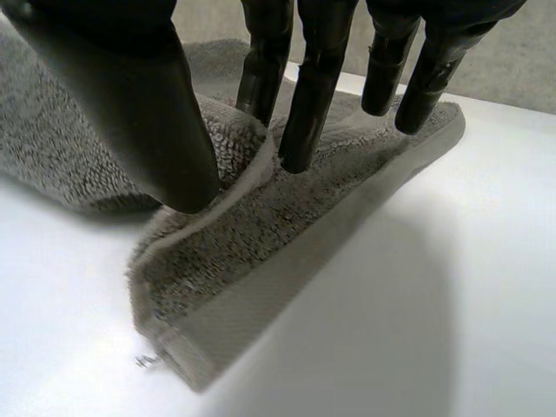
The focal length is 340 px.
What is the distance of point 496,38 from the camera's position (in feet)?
1.67

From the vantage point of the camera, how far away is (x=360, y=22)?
599 mm

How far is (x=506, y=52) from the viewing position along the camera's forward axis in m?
0.51

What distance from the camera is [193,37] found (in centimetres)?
80.3

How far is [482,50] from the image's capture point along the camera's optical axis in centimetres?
52.5

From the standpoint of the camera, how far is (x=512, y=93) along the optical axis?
1.724 feet

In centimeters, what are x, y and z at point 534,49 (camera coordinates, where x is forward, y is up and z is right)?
(49.3, 22.7, 37.8)

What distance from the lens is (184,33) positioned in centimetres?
81.2

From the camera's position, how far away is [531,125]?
0.44m

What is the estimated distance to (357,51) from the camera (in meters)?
0.62
